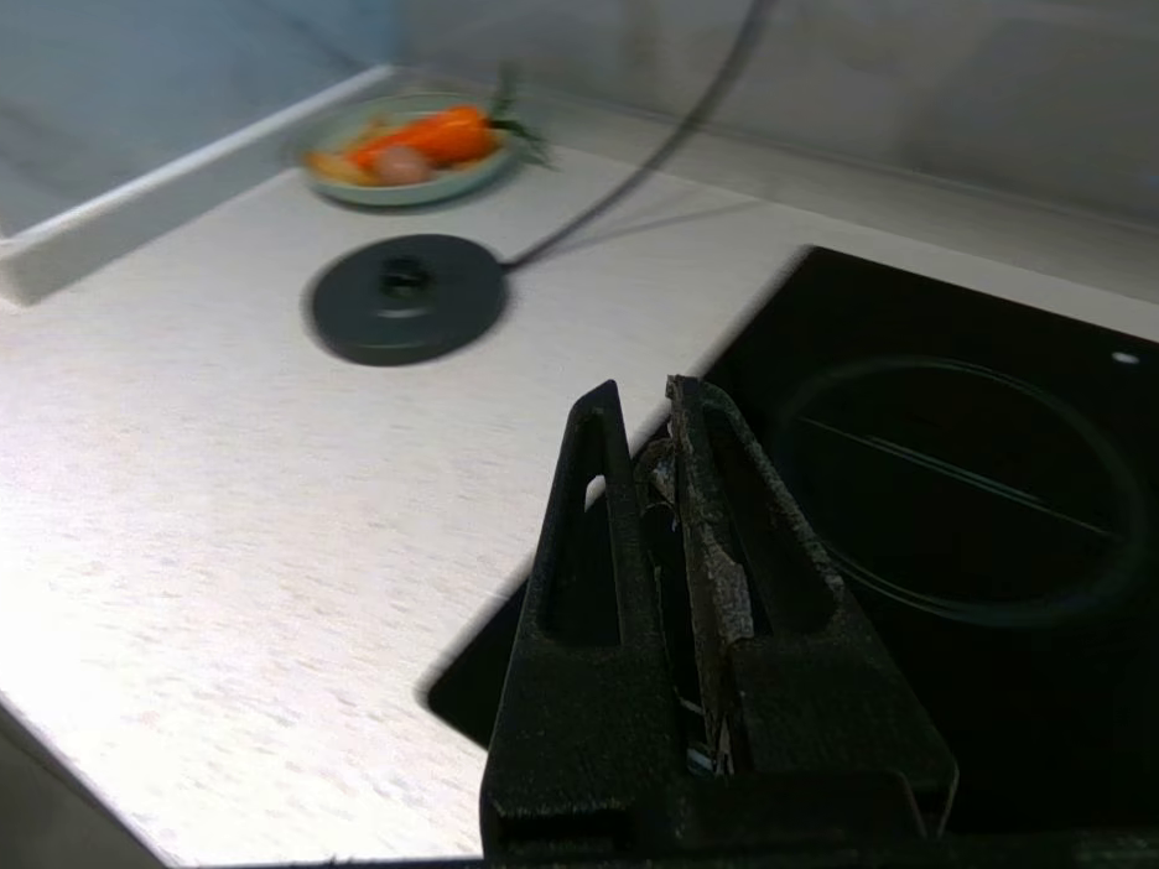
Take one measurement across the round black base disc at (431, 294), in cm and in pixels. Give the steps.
Real size: about 13.4 cm
Edges: (310, 319), (504, 280)
Size in the image = sqrt((504 - 310)^2 + (319 - 280)^2) = 198 px
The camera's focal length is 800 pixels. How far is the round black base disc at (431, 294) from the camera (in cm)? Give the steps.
Depth = focal length * real size / size in the image = 800 * 13.4 / 198 = 54.1 cm
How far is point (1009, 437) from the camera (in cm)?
44.9
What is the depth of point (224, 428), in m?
0.483
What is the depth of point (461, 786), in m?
0.327
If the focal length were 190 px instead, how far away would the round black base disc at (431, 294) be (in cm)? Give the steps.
Depth = focal length * real size / size in the image = 190 * 13.4 / 198 = 12.9 cm
